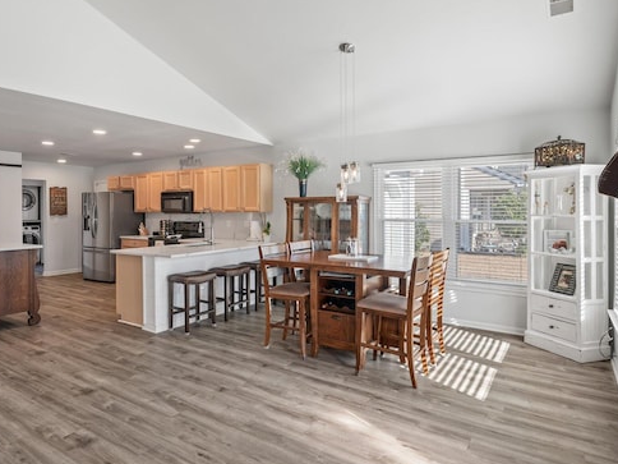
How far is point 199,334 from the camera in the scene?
15.3 feet

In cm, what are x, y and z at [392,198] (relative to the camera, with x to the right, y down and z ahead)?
(108, -43, 568)

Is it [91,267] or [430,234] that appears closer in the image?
[430,234]

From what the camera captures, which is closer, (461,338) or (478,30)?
(478,30)

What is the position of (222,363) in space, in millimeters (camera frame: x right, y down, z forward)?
(-768, 1167, 3765)

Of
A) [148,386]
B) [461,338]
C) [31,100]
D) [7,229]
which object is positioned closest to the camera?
[148,386]

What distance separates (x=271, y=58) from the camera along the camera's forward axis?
4.34 m

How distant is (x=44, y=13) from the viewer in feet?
12.0

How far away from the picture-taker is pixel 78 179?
9.20m

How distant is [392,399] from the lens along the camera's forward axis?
3.11m

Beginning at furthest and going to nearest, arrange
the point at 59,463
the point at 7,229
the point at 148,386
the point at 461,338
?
the point at 7,229
the point at 461,338
the point at 148,386
the point at 59,463

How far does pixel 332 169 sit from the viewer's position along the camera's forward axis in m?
6.10

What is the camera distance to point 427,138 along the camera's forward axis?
17.6 ft

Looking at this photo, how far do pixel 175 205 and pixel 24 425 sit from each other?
511 cm

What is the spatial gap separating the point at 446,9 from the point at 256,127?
3292 mm

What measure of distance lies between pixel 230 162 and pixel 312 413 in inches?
196

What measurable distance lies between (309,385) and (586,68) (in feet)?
11.8

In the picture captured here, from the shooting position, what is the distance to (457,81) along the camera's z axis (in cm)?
433

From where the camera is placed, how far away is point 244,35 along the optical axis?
4.04m

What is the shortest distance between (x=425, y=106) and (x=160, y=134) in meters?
3.38

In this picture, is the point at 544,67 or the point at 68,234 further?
the point at 68,234

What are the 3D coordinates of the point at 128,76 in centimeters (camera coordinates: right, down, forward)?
(-188, -162, 440)

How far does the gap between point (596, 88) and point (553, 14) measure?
51.0 inches
